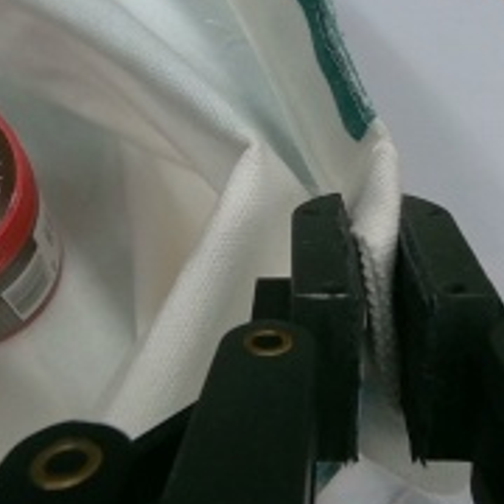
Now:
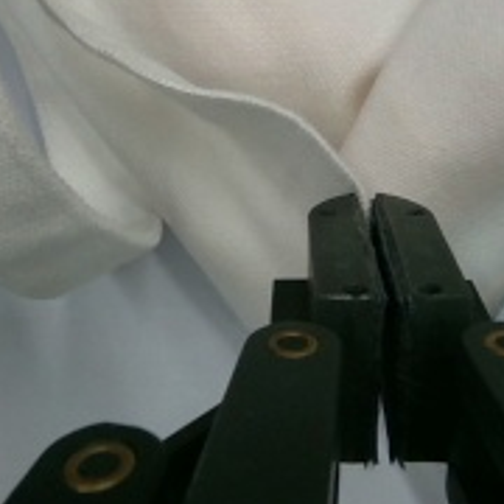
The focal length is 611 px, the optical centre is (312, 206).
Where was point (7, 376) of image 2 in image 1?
out of view
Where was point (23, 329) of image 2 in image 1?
out of view
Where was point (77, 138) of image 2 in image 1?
out of view
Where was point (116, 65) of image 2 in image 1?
out of view
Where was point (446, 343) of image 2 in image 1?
on the gripper
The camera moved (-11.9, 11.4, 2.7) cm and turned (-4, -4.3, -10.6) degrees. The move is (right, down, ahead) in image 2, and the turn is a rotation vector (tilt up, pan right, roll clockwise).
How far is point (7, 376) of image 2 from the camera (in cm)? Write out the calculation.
Match in image 1: out of view, so can't triangulate
Depth by eye ≈ 14.0 cm
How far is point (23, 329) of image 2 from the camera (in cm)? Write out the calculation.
Match in image 1: out of view, so can't triangulate
Depth by eye ≈ 14.4 cm
